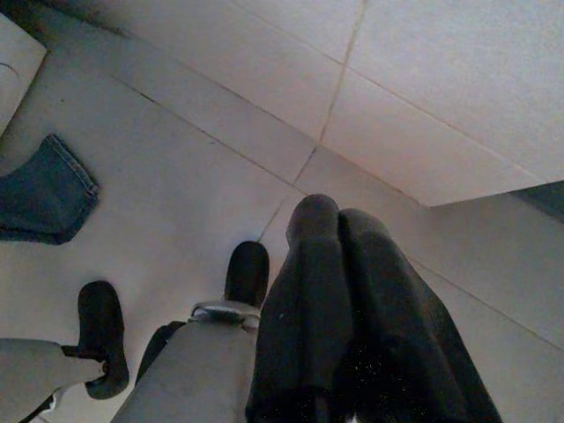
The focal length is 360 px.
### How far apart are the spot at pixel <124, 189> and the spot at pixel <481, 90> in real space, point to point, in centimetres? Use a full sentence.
The Euclidean distance from the spot at pixel <124, 189> to the spot at pixel <481, 90> measures 57.4 cm.

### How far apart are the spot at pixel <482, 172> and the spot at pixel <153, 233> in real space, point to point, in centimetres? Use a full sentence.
The Euclidean distance from the spot at pixel <482, 172> to the spot at pixel <153, 233> measures 51.9 cm.

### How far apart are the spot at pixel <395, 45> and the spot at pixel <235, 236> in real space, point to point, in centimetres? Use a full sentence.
The Euclidean distance from the spot at pixel <395, 45> to the spot at pixel <235, 236> measures 43.3 cm.

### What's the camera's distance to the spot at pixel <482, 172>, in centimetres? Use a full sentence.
Seen from the camera, the spot at pixel <482, 172> lies at a depth of 39.8 cm.

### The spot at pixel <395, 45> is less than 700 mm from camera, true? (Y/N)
Y.

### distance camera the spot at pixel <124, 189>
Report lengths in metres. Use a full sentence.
Looking through the camera, the spot at pixel <124, 189> is about 0.641 m away.

